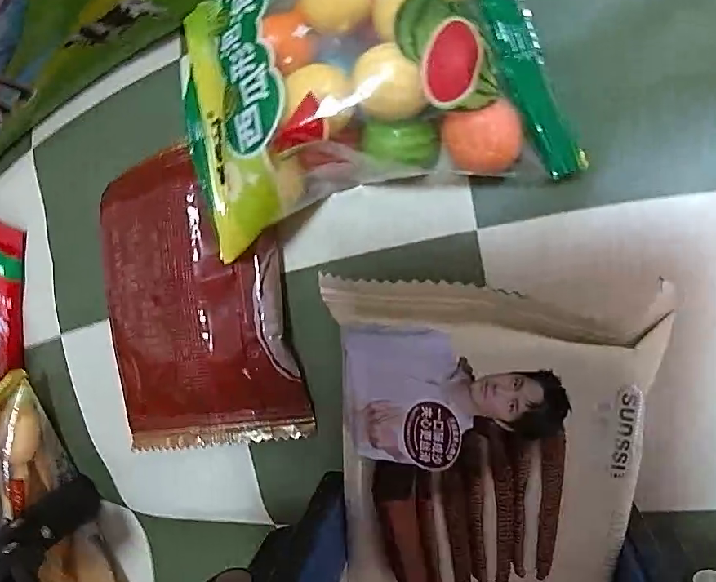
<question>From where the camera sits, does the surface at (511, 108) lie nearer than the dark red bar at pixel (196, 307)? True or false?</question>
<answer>True</answer>
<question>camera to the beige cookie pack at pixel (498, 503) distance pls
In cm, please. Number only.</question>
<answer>8.2</answer>
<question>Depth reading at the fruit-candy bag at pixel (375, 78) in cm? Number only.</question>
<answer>9.6</answer>
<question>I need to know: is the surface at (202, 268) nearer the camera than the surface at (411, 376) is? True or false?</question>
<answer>False</answer>
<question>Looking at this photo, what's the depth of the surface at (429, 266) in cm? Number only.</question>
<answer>10.5</answer>
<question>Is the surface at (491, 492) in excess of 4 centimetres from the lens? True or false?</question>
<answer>True</answer>
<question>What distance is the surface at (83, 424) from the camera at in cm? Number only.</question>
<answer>15.8</answer>
